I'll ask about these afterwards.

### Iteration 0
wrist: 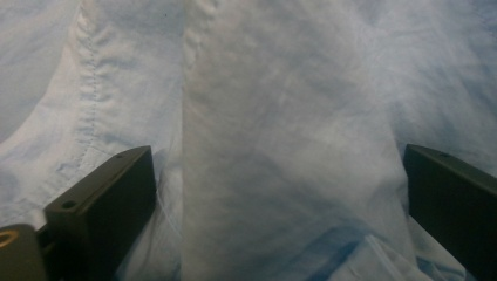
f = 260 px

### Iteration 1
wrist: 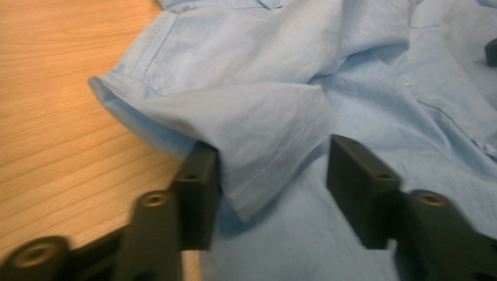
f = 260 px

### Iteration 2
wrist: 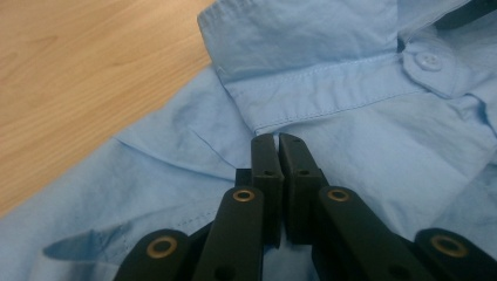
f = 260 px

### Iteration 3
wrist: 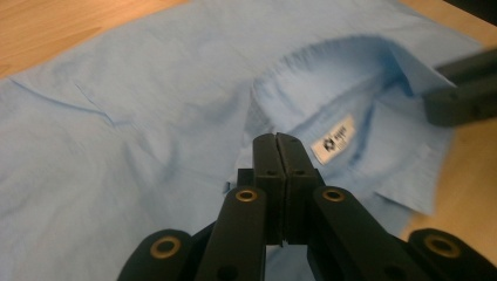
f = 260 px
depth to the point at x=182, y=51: 0.213 m.
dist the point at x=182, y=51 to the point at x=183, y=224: 0.142 m.
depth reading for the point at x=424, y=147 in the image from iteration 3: 0.179 m.
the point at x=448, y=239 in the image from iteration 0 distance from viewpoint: 0.069 m.
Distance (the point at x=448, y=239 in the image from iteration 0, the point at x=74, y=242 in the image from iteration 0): 0.095 m.
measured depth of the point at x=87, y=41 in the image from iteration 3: 0.210 m.
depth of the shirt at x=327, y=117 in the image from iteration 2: 0.102 m.
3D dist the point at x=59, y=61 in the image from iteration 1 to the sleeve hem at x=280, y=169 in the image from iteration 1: 0.175 m.
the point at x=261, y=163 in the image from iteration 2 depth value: 0.083 m.
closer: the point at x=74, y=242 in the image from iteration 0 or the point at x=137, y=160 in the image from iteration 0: The point at x=74, y=242 in the image from iteration 0.
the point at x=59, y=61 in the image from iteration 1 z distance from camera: 0.177 m.
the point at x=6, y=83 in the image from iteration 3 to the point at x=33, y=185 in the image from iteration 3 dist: 0.090 m.
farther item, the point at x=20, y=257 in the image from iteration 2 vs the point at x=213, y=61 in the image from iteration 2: The point at x=213, y=61 in the image from iteration 2.
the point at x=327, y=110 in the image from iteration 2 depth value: 0.104 m.
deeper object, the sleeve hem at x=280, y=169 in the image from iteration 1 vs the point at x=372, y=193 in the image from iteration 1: The sleeve hem at x=280, y=169 in the image from iteration 1.
